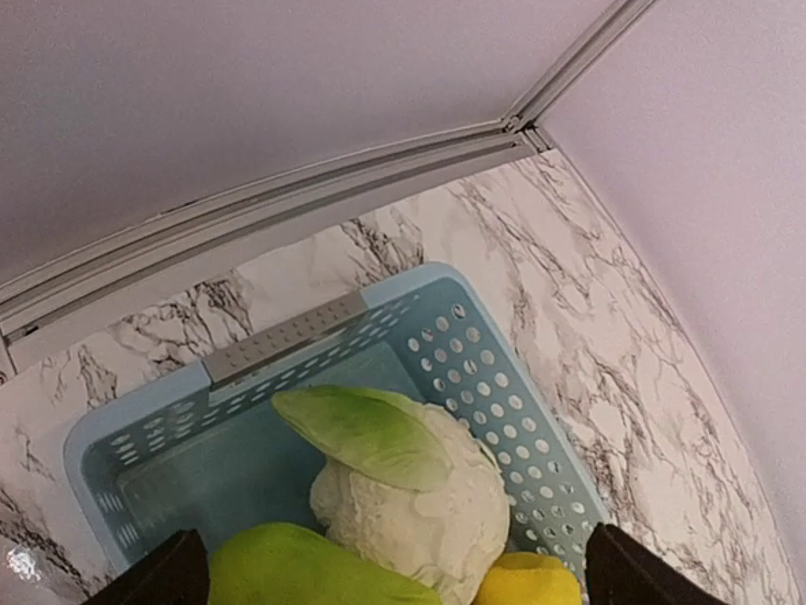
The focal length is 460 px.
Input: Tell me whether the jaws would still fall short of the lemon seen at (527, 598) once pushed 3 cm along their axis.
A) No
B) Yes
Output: B
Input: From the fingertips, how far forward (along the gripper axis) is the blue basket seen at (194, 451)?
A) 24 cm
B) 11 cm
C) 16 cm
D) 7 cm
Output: B
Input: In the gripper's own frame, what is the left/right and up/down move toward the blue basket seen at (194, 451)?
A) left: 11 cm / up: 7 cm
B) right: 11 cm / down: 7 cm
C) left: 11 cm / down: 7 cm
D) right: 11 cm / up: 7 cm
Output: C
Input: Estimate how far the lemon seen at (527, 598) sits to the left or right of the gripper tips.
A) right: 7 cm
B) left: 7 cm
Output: A
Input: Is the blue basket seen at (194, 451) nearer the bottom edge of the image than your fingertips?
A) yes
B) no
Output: B
